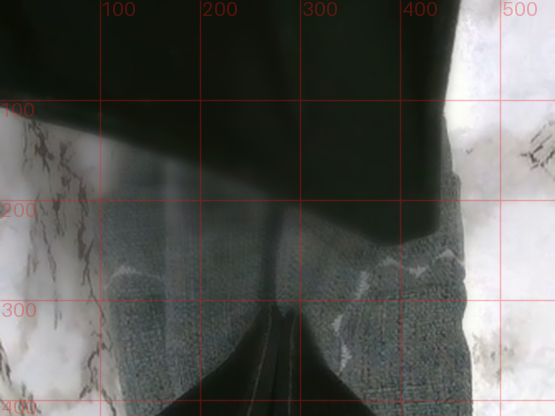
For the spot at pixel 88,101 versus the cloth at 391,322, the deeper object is the cloth at 391,322.
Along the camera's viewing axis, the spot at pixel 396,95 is 103 mm out.
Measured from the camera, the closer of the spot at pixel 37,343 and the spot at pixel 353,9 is the spot at pixel 353,9.
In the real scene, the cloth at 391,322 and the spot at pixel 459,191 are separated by 42 mm, point to point.
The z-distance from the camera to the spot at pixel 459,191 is 177 mm.
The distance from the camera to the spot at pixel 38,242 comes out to 176 mm.
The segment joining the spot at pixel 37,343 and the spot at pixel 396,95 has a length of 124 mm.
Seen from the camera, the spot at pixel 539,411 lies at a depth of 179 mm.
